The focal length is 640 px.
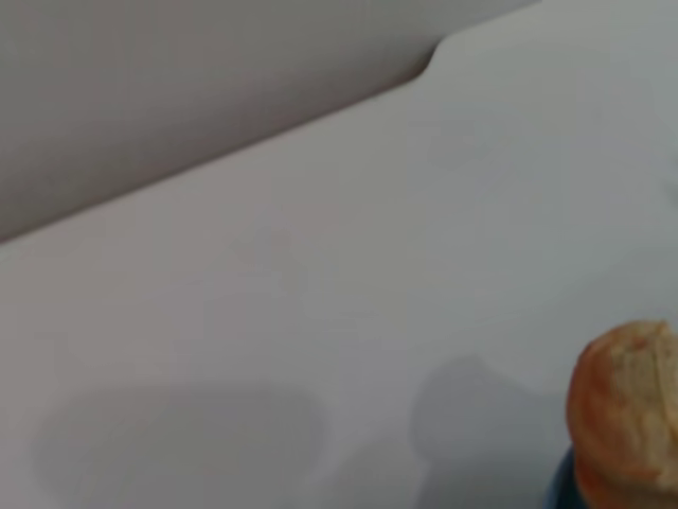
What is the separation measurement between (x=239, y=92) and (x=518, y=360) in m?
0.191

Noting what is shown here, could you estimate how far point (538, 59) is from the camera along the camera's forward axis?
1.381 feet

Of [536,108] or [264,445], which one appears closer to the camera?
[264,445]

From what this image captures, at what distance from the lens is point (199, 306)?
10.99 inches

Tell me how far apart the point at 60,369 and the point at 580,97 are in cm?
33.3

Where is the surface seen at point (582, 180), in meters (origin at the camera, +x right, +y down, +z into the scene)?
(0.138, -0.042, 0.360)

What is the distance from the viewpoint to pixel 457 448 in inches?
10.16

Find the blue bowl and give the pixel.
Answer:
(561, 490)

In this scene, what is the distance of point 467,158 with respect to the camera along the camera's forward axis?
358mm

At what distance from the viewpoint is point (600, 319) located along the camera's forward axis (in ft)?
1.000

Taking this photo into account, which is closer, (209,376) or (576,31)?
(209,376)

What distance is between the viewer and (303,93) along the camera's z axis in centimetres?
36.8

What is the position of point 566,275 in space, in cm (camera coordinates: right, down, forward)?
(11.5, 0.9, 31.8)

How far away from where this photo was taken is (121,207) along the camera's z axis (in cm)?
30.5

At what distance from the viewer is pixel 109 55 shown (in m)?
0.273

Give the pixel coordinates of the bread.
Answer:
(627, 408)

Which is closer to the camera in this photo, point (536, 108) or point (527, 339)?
point (527, 339)

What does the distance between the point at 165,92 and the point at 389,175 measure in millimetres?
120

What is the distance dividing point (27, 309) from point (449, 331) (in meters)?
0.180
